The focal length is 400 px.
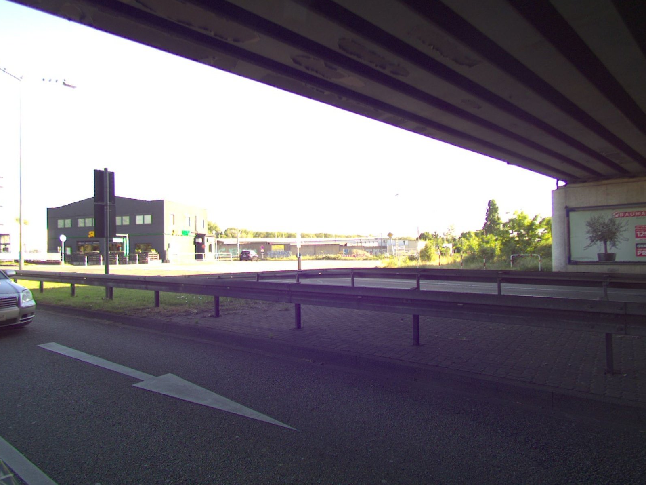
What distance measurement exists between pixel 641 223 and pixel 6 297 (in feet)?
81.9

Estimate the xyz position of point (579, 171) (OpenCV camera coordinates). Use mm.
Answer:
(12049, -3273, 20088)

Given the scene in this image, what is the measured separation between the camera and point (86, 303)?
9.57 m

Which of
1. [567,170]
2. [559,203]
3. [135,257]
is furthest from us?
[135,257]

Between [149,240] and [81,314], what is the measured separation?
41.2 m

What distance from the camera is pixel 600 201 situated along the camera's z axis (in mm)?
21412

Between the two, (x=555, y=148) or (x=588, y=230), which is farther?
(x=588, y=230)

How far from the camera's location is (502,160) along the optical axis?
17215 mm

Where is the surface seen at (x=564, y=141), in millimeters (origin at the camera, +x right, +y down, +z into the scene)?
(8349, -3425, 14730)

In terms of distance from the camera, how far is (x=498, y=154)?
16104 mm

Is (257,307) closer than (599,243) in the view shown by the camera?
Yes

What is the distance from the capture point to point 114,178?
11032mm

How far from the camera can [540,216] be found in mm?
51397

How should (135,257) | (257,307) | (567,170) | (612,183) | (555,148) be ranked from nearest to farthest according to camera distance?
1. (257,307)
2. (555,148)
3. (567,170)
4. (612,183)
5. (135,257)

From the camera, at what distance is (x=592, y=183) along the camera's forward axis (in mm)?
21767

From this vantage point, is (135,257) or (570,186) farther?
(135,257)

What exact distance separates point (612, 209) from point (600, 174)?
208 centimetres

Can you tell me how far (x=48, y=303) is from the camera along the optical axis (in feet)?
32.6

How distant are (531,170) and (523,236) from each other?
34.8 metres

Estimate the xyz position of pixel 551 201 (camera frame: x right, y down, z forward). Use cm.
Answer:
(1235, -217, 2296)

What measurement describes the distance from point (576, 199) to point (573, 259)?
2980mm

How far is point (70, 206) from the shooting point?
162 feet

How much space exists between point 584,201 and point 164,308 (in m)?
21.7
